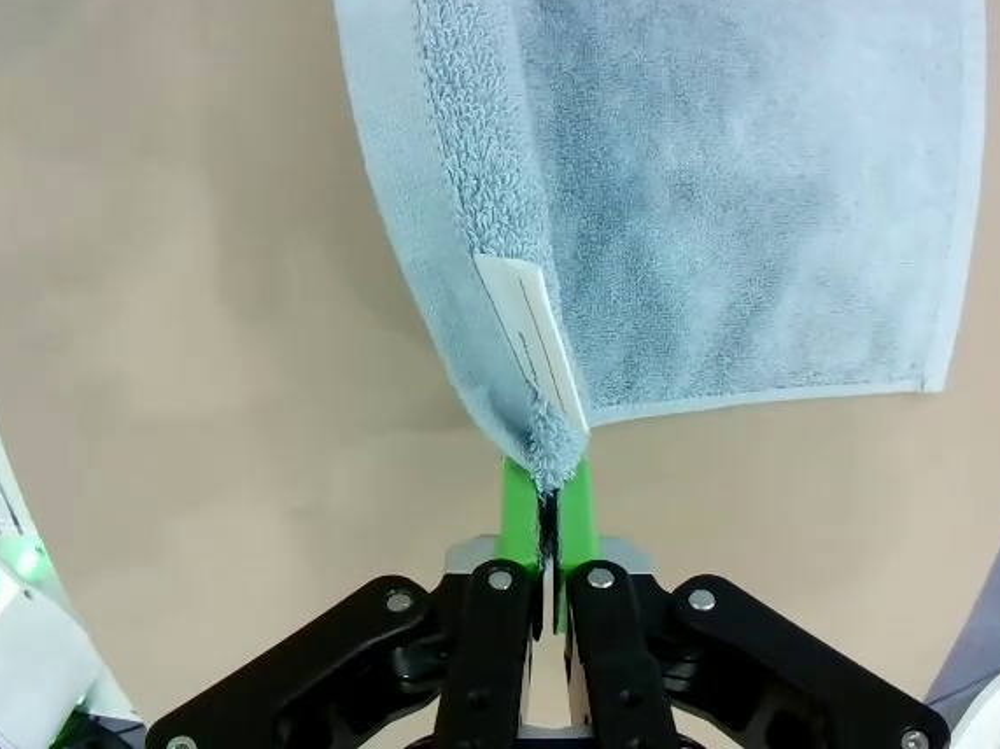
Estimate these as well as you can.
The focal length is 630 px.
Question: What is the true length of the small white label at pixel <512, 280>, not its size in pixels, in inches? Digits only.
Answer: 1.5

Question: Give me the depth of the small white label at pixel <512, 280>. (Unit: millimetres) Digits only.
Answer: 128

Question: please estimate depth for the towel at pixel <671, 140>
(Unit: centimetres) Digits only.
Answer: 22.4

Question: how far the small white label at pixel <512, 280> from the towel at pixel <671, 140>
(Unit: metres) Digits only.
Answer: 0.129

